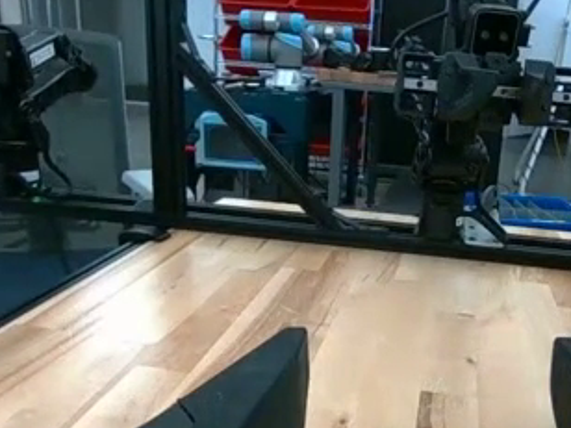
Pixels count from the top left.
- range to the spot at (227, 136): 8.1 feet
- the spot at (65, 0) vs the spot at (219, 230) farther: the spot at (65, 0)
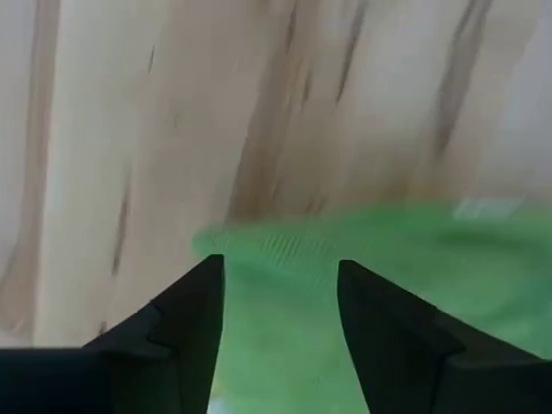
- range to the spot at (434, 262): 0.5 feet
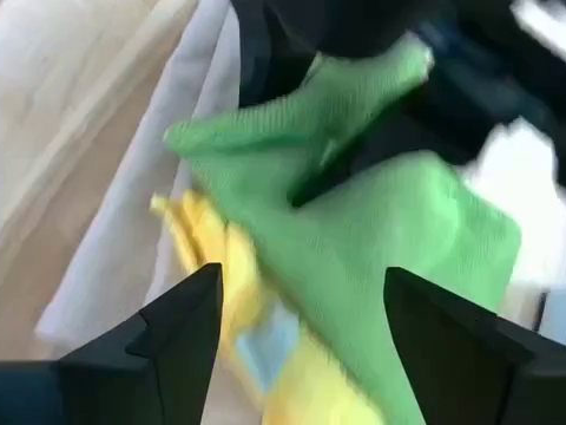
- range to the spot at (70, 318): 0.5 feet
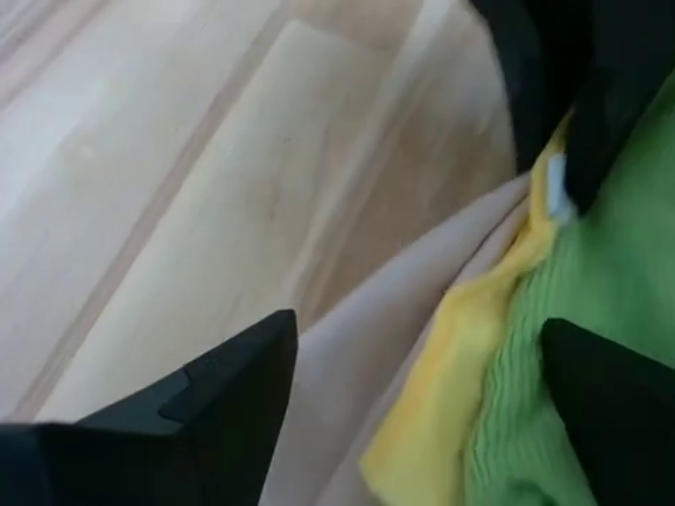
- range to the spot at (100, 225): 0.5 feet
